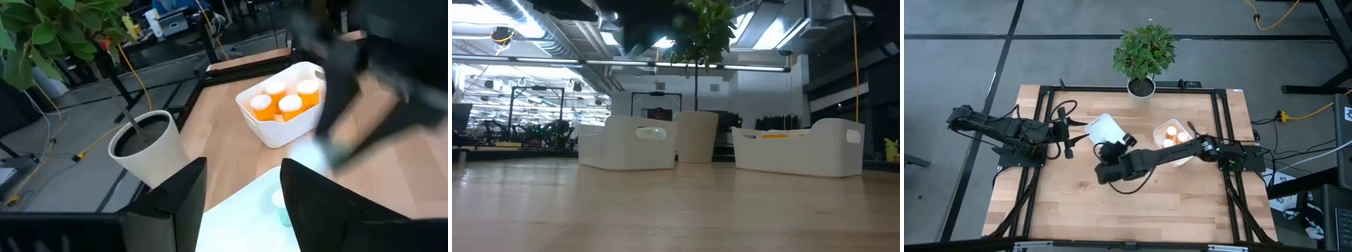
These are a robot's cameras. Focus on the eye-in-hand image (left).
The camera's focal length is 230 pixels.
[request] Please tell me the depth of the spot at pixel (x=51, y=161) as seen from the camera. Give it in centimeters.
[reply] About 269.7 centimeters from the camera.
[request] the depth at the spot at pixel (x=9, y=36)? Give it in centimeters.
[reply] 21.1 centimeters, roughly.
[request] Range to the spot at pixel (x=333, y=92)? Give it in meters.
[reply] 0.188 meters.
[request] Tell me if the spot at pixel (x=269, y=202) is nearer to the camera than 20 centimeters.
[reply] No
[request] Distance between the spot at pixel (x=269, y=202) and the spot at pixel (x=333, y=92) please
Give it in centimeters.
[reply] 22.9 centimeters or so.
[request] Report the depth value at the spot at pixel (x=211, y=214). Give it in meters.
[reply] Depth: 0.328 meters.
